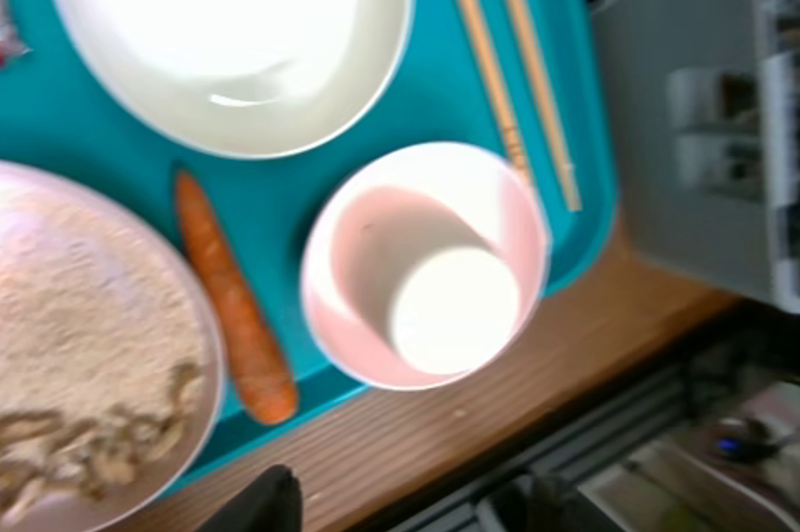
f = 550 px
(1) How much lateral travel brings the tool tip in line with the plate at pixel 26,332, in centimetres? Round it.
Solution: left 17cm
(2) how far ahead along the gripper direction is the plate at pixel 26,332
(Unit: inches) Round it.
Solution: around 5in
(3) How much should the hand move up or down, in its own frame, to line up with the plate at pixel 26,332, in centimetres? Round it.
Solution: down 4cm
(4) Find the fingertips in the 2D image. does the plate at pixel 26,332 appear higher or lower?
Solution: higher
